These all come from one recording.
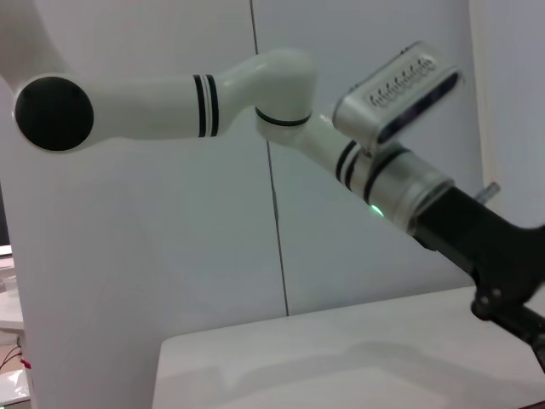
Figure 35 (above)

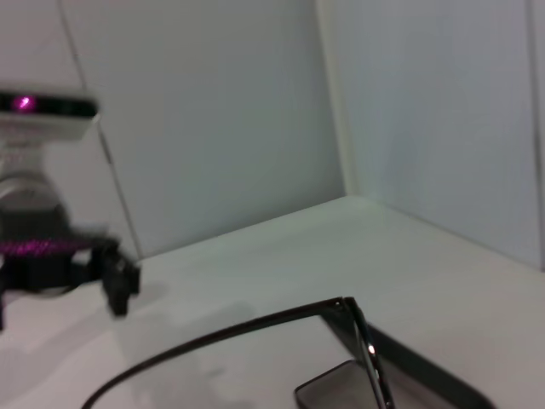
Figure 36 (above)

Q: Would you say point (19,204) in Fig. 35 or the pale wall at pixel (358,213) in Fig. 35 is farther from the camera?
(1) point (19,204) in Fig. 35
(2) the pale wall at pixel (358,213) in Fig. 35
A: 2
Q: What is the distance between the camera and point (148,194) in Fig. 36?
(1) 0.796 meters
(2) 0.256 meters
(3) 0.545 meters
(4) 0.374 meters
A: 1
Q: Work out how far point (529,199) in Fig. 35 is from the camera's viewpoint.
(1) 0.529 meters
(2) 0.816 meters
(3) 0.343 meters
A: 2
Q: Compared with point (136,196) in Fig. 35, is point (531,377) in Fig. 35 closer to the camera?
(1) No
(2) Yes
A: 2
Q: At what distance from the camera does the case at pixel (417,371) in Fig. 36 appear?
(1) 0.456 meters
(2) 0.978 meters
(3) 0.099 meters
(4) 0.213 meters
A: 1
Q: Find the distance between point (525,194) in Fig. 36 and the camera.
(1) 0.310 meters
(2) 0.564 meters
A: 2
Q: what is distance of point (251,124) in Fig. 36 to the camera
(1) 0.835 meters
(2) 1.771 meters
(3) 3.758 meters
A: 1
